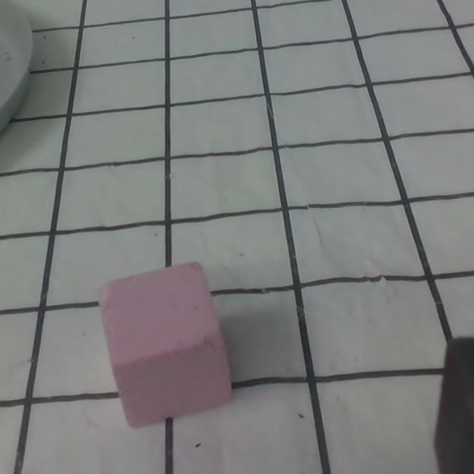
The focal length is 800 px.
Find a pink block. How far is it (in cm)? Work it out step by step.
Pixel: (158, 314)
Opposite edges: (147, 273), (183, 414)
Apparent span = sqrt((183 - 147)**2 + (414 - 273)**2) = 146 px
Physical span ~ 4.7 cm
Distance from the camera = focal length * physical span / apparent span = 800 * 4.7 / 146 = 25.8 cm
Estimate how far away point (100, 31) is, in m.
0.440
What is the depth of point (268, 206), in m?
0.328
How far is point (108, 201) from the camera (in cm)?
34.1
